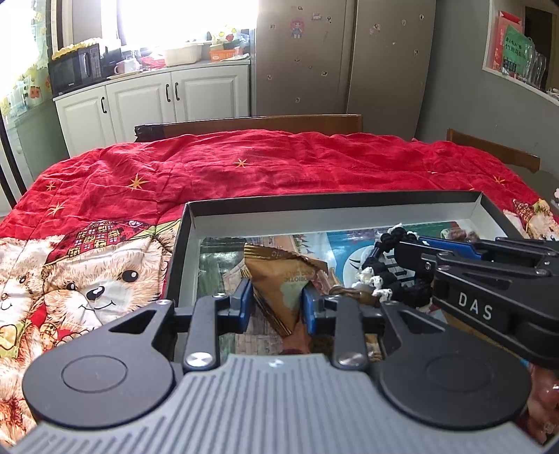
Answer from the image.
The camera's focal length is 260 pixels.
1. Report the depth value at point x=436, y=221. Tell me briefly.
The camera's distance to point x=436, y=221 comes out to 9.4 inches.
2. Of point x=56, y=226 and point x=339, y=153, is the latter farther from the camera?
Yes.
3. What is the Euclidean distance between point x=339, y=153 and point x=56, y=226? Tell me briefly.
The straight-line distance between point x=339, y=153 and point x=56, y=226 is 14.9 inches.
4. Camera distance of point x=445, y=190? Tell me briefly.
The photo places point x=445, y=190 at a depth of 9.1 inches.
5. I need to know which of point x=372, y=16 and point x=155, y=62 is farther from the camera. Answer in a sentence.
Comparing point x=372, y=16 with point x=155, y=62, the object at greater depth is point x=155, y=62.
